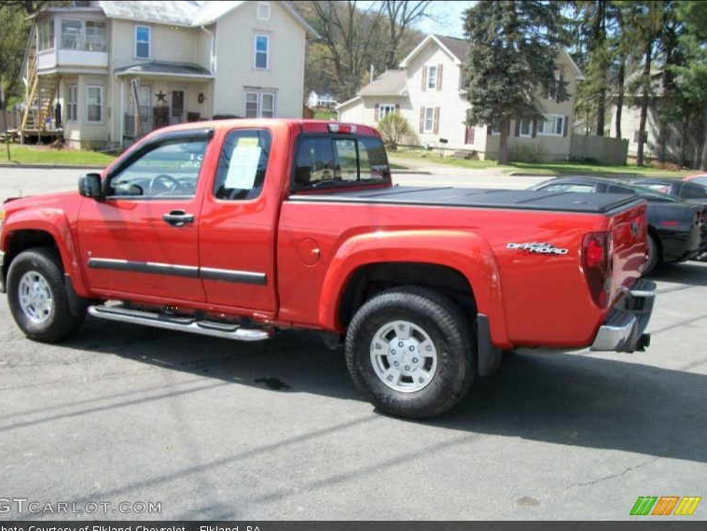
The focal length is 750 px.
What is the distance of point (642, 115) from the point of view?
4759 cm

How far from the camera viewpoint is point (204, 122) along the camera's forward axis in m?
6.14

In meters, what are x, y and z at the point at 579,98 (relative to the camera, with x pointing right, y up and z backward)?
(15.69, 11.58, -52.08)

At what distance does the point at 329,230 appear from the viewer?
515cm

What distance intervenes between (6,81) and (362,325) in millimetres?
53984

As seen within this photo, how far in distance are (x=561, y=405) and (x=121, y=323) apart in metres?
4.37

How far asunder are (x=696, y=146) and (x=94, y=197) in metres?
51.1

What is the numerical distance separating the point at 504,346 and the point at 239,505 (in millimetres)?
1893

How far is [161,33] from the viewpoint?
38.2 metres

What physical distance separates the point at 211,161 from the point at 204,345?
186cm

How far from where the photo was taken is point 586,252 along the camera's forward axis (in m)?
4.39

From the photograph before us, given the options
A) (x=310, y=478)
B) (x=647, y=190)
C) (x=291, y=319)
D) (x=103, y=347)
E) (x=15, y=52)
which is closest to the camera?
(x=310, y=478)

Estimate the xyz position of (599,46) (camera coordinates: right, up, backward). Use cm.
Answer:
(1597, 1424, -4875)

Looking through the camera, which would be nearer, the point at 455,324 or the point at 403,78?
the point at 455,324

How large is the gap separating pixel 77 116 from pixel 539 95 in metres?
24.3

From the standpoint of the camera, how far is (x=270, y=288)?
17.8 feet

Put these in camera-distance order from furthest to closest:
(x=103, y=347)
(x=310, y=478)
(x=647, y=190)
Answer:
1. (x=647, y=190)
2. (x=103, y=347)
3. (x=310, y=478)

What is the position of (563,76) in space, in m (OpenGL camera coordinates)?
(12.88, 11.59, -45.95)

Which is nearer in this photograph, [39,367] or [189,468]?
[189,468]

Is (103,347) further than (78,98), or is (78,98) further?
(78,98)

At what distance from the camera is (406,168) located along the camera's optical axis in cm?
3631

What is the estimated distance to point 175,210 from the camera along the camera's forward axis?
580 centimetres

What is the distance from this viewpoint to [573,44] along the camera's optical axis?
51211mm
